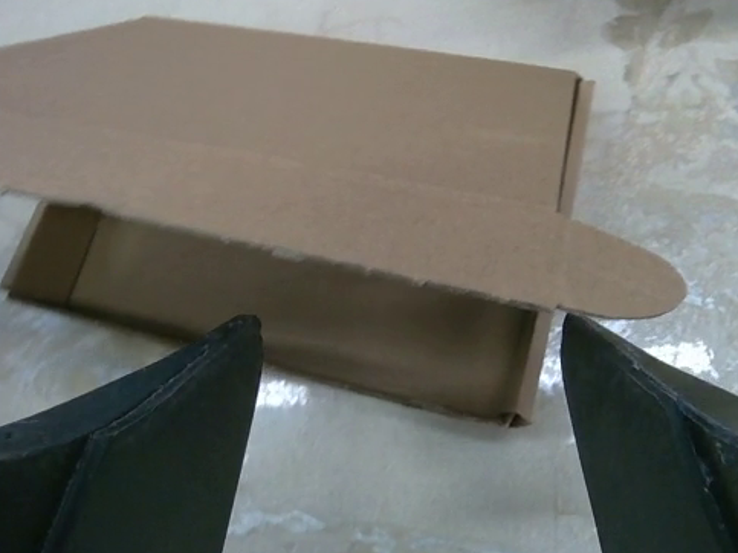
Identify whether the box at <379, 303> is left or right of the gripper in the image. The answer is left.
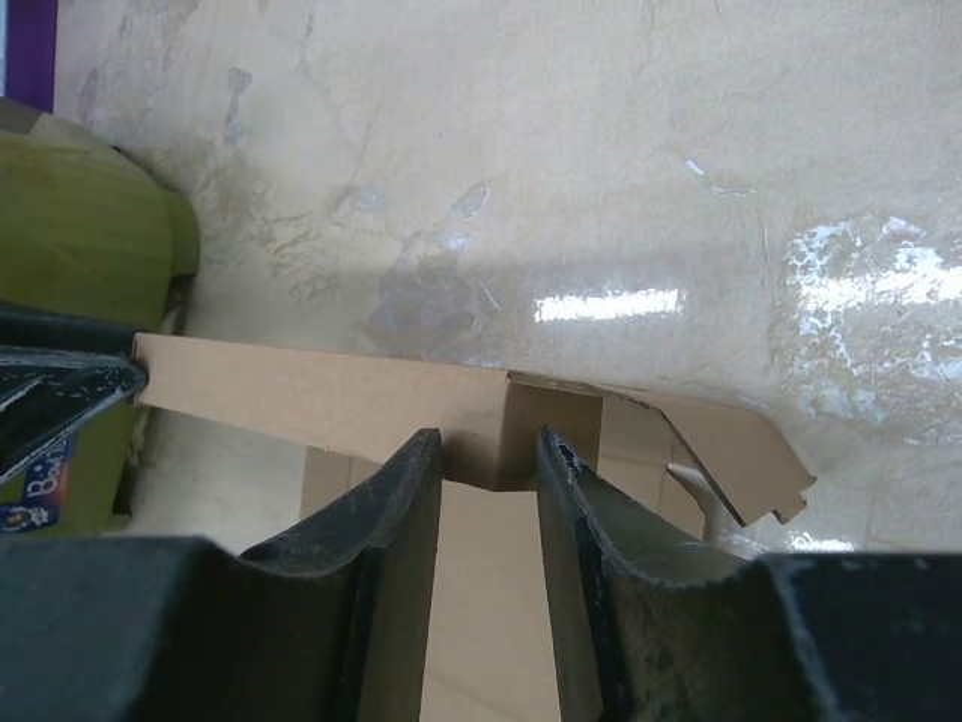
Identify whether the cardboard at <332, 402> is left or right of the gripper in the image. The answer is left.
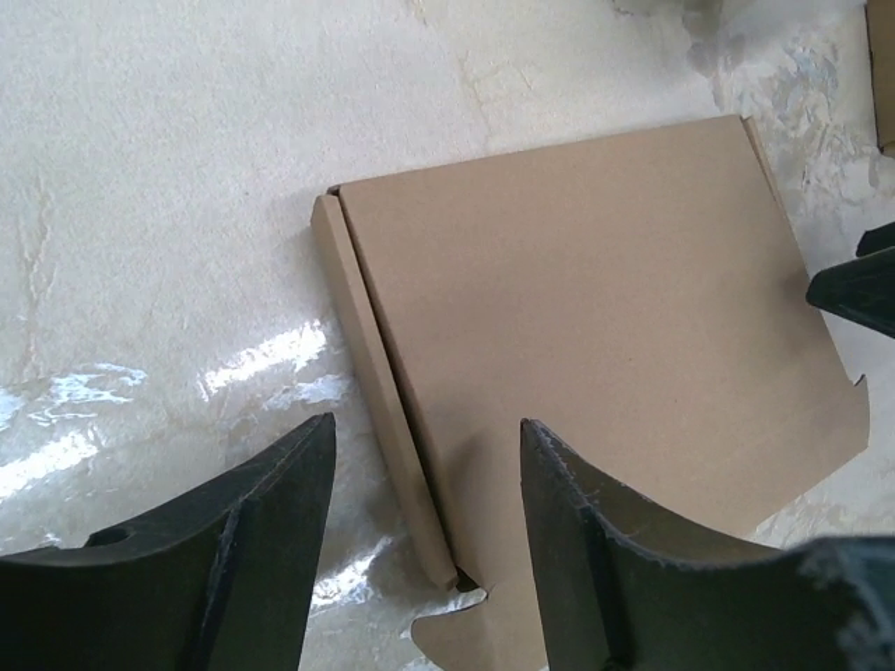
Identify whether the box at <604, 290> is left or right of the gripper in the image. The answer is right.
